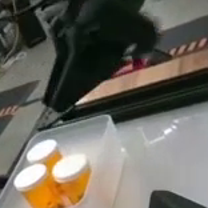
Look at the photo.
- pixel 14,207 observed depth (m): 0.52
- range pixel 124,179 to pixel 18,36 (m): 4.25
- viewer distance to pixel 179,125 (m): 0.62
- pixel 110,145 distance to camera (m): 0.56
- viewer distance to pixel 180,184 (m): 0.52
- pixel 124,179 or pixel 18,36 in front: pixel 124,179
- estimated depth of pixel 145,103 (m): 0.69
